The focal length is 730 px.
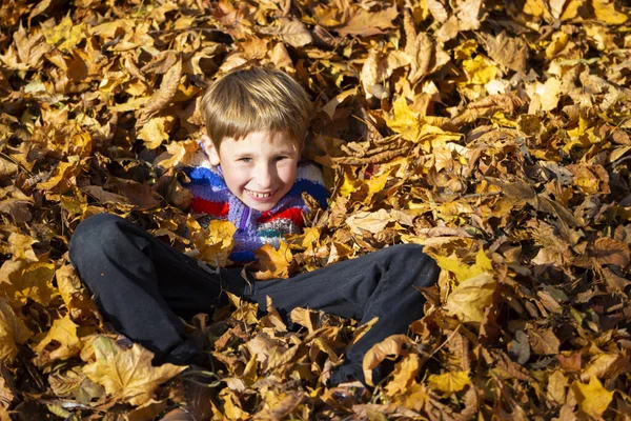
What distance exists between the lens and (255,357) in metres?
2.28

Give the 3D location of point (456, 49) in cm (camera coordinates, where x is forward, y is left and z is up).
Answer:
(360, -70, 79)

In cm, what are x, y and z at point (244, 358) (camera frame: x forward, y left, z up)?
(233, 23, -47)

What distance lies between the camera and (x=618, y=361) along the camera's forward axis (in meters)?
2.13

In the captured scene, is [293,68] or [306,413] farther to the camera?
[293,68]

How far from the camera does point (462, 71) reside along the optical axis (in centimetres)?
364

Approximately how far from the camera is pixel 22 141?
3.23 m

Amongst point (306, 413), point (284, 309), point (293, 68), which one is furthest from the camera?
point (293, 68)

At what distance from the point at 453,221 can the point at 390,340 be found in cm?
77

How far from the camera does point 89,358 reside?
7.32ft

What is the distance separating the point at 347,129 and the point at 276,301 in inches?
46.9

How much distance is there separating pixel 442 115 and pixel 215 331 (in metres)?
1.69

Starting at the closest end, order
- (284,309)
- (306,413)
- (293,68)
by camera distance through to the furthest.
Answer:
(306,413) < (284,309) < (293,68)

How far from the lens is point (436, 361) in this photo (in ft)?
7.36

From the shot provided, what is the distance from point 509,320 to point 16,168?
1961 mm

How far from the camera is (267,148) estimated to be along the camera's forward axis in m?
2.97

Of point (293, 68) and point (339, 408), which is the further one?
point (293, 68)

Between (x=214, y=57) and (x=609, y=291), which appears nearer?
(x=609, y=291)

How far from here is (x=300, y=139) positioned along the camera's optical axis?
312cm

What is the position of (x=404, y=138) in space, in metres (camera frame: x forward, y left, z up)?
(3.34, -0.41, 0.33)

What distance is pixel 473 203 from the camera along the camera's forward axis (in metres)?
2.79

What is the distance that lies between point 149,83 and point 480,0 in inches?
65.3

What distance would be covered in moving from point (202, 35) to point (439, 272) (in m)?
1.85
